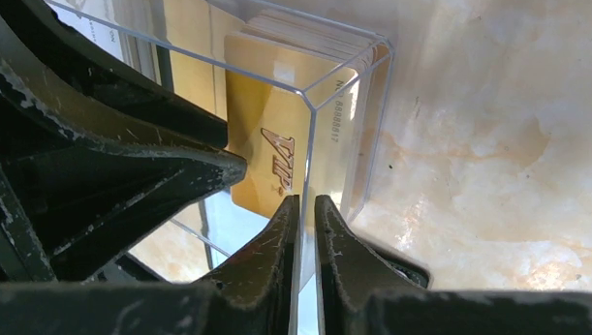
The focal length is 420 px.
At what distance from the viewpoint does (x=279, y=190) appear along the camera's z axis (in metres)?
0.190

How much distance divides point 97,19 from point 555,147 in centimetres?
21.2

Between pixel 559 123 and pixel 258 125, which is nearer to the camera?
pixel 559 123

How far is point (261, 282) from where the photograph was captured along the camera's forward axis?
77mm

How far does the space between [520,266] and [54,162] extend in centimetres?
18.0

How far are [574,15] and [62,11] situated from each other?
23.9cm

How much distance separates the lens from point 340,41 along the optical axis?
0.157 m

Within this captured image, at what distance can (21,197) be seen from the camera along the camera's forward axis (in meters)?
0.114

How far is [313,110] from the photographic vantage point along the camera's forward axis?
0.149 m

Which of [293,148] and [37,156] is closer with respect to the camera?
[37,156]

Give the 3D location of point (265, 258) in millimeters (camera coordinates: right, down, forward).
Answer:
(-6, 19, 90)

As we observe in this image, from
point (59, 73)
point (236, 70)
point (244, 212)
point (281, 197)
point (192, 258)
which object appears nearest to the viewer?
point (59, 73)

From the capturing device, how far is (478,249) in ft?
0.614

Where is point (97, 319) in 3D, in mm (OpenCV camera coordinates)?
(-15, 12, 33)

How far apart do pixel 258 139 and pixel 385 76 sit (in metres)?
0.060

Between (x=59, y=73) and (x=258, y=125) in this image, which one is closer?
(x=59, y=73)

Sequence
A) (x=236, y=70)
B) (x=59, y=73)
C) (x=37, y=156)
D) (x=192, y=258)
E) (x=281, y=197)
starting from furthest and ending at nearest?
(x=192, y=258), (x=281, y=197), (x=236, y=70), (x=59, y=73), (x=37, y=156)

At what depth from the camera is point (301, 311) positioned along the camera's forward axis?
0.950 ft

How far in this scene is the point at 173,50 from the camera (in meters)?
0.213

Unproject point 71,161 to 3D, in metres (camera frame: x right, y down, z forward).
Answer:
(-0.062, -0.002, 0.120)

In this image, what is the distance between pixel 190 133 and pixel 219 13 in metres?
0.054

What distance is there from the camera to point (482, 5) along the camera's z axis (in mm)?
135

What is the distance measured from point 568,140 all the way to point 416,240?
0.087 metres
